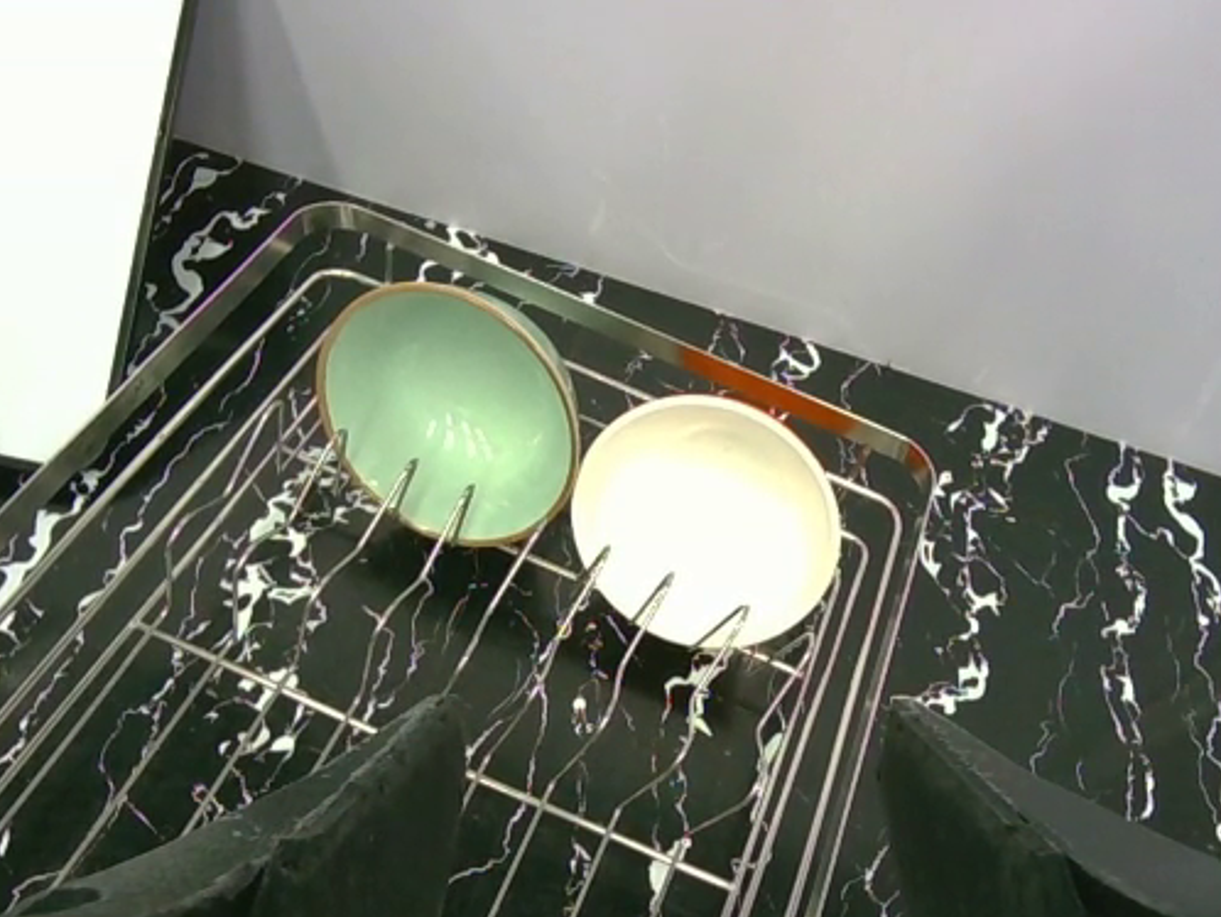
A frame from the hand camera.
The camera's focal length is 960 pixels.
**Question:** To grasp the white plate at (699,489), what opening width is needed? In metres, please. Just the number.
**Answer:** 0.115

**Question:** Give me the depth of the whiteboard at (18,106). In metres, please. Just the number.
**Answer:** 0.431

